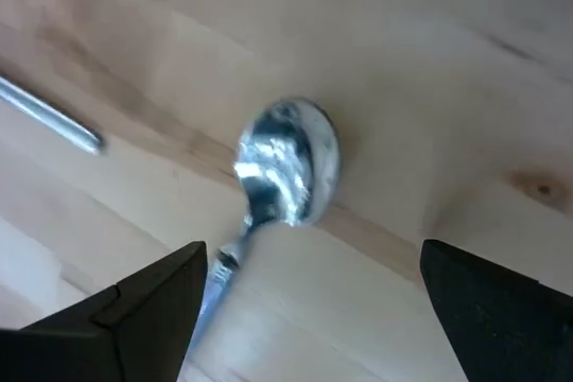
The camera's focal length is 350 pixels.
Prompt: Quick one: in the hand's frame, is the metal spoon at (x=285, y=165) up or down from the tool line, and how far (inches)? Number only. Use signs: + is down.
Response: -1.2

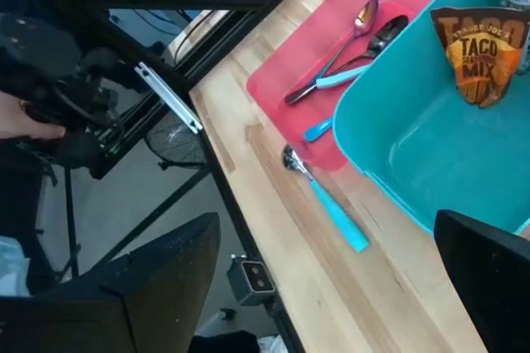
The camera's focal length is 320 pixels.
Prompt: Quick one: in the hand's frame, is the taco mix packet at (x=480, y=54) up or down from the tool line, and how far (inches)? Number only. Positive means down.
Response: -2.2

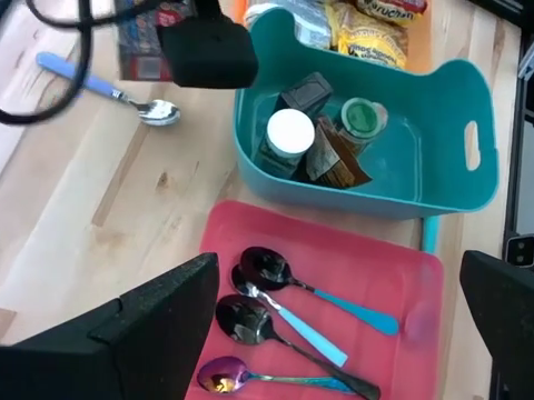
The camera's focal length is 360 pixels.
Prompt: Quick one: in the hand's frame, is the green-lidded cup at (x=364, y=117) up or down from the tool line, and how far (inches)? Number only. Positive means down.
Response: -0.5

